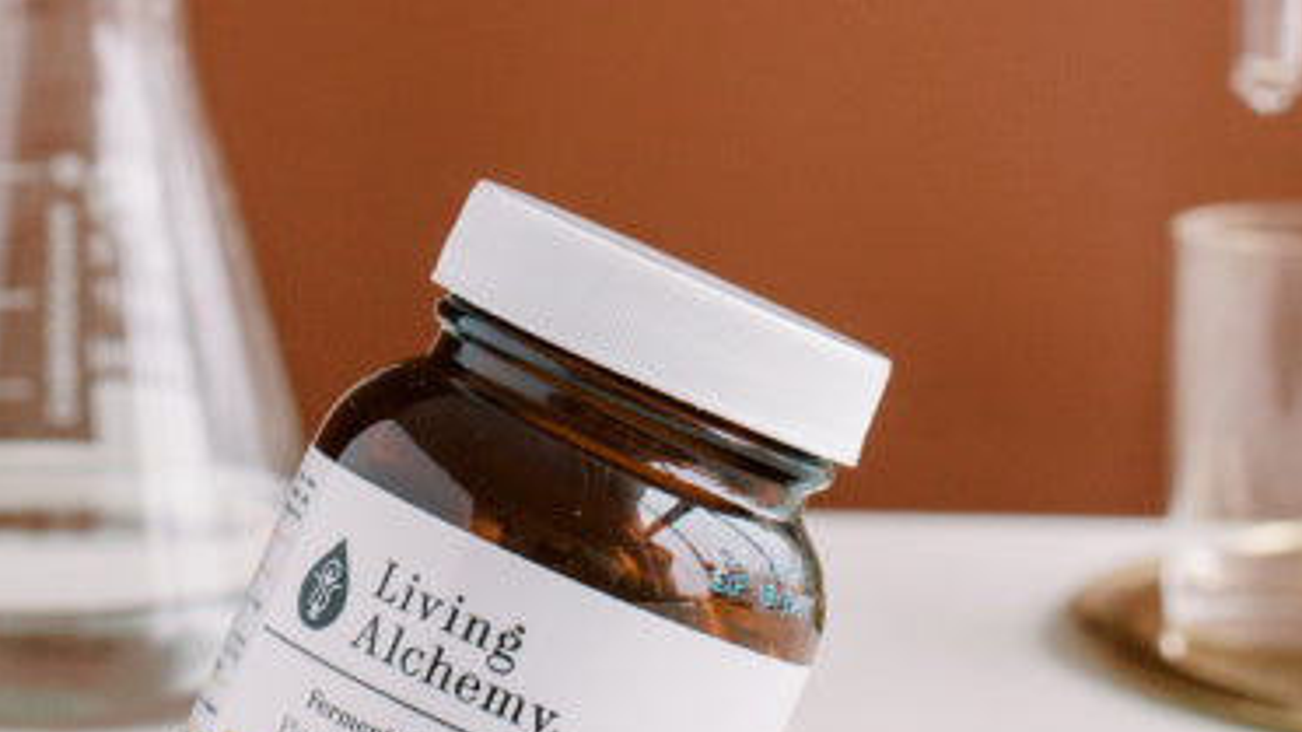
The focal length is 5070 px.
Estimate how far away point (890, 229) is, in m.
1.006
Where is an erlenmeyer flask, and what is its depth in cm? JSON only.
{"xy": [40, 278], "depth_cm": 76.5}
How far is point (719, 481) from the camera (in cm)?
52.1
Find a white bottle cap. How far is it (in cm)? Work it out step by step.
Location: (663, 323)
Edges: (453, 229), (869, 415)
Apparent size = √((869 - 453)² + (415 - 229)²) = 456 px
True size ≈ 4.6 cm
Depth = focal length · true size / apparent size = 5070 · 4.6 / 456 = 51.1 cm
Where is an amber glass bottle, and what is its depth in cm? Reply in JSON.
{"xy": [491, 698], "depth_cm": 51.6}
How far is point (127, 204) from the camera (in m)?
0.773
